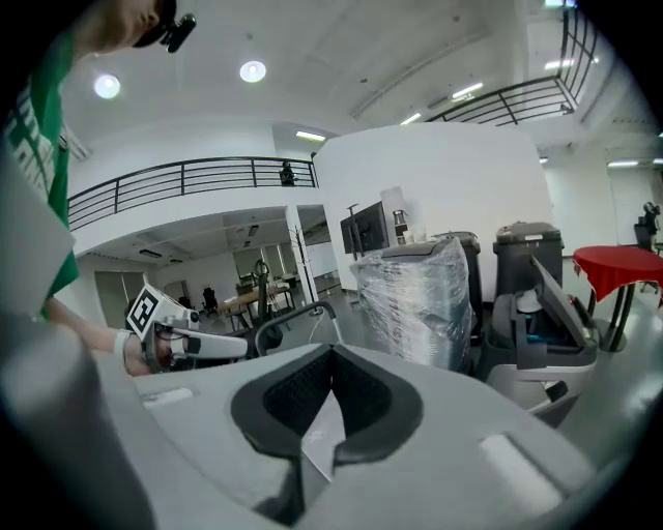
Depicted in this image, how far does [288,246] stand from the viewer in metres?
6.527

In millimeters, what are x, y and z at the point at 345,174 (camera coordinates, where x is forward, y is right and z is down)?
(2848, 229, -1936)

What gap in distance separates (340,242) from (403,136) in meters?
2.344

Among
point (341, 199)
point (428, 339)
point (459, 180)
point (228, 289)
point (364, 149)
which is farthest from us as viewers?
point (228, 289)

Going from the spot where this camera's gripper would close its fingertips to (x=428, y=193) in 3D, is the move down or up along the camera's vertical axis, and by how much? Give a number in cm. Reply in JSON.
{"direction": "up", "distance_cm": 108.6}

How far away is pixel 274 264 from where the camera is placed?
20.475 ft

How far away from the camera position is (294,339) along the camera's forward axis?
7.165ft

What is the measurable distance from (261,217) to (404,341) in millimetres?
4018

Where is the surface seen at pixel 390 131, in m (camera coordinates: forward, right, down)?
(1.881, 0.860, -2.146)

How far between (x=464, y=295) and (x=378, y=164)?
2440 mm

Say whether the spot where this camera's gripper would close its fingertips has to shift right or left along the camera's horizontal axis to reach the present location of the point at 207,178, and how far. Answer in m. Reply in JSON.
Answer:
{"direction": "left", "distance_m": 2.466}

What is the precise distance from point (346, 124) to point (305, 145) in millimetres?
1724

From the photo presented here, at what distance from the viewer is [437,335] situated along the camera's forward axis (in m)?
0.711

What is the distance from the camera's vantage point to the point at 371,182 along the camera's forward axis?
242.8 cm

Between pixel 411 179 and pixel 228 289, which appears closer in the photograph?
pixel 411 179

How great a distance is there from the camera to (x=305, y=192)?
132.24 inches

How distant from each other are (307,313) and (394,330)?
2.434 meters

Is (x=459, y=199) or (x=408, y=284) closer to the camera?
(x=408, y=284)

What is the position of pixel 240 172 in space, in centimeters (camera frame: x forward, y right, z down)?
(269.3, -194.2, -207.0)

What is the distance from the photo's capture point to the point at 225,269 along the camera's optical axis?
5584 mm

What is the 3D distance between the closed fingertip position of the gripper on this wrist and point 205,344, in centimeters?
16.5

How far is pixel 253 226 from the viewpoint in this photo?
377.0cm

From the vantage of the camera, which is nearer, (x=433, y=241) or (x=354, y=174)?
(x=433, y=241)

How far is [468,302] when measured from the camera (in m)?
0.660

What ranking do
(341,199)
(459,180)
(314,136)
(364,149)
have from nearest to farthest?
(459,180) < (364,149) < (341,199) < (314,136)

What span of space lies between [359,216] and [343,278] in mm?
1713

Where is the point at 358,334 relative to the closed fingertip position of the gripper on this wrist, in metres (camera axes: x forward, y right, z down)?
(1.867, 0.334, 0.781)
